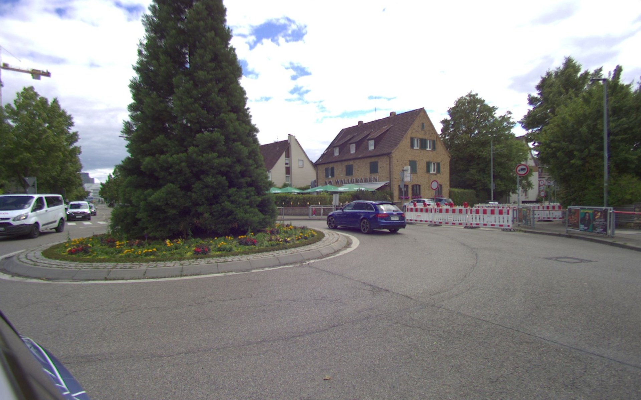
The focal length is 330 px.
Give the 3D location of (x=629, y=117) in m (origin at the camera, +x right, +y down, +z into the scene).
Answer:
(13.36, -3.35, 14.17)

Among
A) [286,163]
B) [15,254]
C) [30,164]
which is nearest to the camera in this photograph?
[15,254]

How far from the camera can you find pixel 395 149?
37.8m

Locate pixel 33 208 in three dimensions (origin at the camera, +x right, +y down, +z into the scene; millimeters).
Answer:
(-12909, 414, 15247)

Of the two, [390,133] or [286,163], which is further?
[286,163]

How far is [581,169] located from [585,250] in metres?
7.87

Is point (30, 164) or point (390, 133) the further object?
point (390, 133)

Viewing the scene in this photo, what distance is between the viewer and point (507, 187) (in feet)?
157

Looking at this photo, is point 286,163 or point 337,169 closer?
point 337,169

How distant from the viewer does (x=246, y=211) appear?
1111 cm

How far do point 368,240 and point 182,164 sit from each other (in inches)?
271

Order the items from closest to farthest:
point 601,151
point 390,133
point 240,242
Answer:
point 240,242, point 601,151, point 390,133

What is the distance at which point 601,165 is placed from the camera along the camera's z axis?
14200 millimetres

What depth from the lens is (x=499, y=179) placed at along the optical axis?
4858cm

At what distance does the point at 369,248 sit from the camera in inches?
414

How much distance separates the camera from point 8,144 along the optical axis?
84.7 feet

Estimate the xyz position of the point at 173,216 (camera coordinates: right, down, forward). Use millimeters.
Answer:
(-4500, 546, 10545)

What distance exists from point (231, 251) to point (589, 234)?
12.4 m

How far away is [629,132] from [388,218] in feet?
36.1

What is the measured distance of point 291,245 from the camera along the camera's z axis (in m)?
9.79

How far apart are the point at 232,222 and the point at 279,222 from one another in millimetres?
2237

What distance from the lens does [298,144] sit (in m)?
57.6

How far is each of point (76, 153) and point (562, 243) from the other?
1495 inches
